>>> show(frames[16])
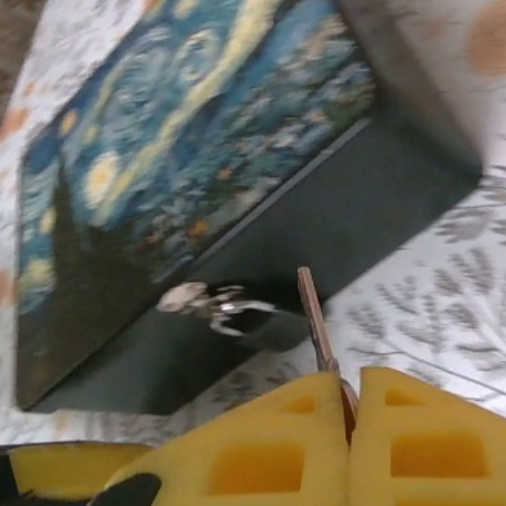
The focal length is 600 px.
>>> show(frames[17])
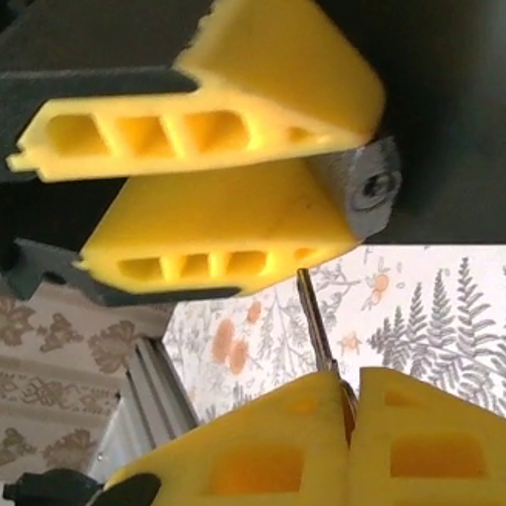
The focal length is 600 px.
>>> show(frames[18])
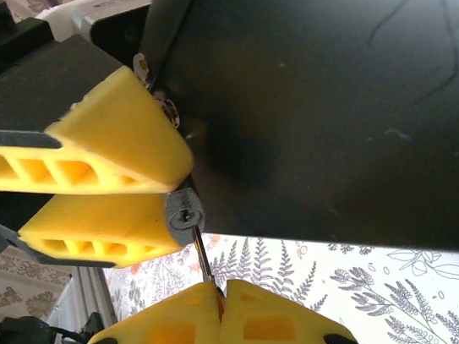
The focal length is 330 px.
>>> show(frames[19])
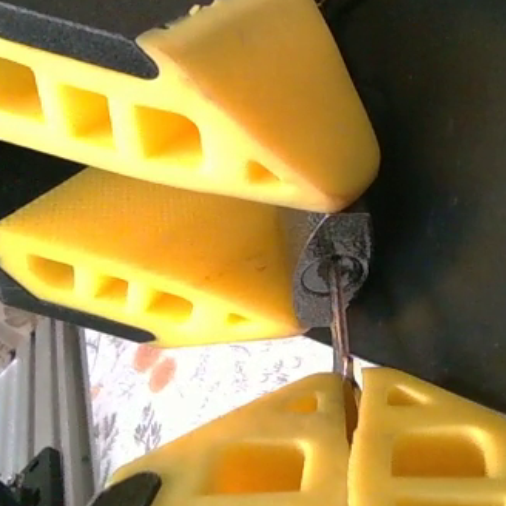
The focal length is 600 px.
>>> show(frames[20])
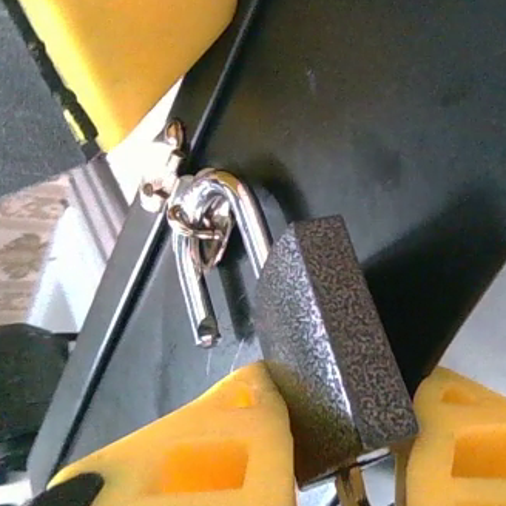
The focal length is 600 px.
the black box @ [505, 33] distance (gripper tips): 6 cm
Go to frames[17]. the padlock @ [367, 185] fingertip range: 4 cm
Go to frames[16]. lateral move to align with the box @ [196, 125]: left: 6 cm
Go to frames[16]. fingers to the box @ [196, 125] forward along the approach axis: 18 cm
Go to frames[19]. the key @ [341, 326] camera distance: 10 cm
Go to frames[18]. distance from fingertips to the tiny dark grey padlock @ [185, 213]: 3 cm
